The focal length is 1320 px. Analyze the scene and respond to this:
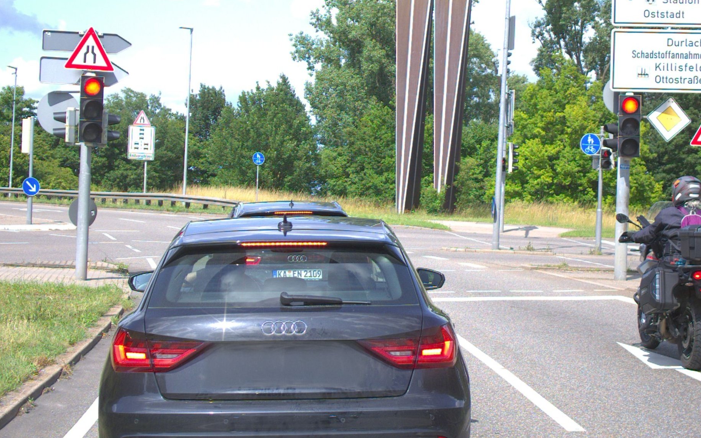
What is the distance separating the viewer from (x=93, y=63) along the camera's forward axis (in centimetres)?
2204

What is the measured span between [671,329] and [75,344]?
18.1ft

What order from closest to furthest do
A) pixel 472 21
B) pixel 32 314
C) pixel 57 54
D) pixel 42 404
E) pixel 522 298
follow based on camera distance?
pixel 42 404 → pixel 32 314 → pixel 522 298 → pixel 57 54 → pixel 472 21

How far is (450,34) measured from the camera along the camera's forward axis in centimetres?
6418

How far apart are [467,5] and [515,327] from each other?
50163 mm

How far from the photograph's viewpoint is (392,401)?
5677 millimetres

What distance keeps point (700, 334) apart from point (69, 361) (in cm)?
547

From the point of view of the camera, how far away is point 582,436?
27.7 ft

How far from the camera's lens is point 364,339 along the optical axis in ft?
19.0

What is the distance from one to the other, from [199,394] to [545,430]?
144 inches

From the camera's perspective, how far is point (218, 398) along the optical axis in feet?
18.9

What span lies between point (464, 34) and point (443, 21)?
152 centimetres

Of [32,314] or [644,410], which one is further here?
[32,314]

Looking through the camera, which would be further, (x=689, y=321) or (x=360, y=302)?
(x=689, y=321)

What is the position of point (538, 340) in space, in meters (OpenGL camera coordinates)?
(2.00, -1.29, -14.02)

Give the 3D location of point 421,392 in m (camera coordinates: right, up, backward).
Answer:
(0.31, -0.76, -5.79)

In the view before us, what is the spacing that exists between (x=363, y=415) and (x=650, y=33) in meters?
18.9

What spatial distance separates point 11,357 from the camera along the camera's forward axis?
1108cm

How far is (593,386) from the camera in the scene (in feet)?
35.1

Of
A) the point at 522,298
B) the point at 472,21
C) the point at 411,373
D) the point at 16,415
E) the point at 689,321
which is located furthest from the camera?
the point at 472,21

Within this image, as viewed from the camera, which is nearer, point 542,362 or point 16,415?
point 16,415

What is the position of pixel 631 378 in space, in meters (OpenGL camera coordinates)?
(2.38, -1.34, -11.19)

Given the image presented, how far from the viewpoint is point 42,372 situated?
10486 millimetres
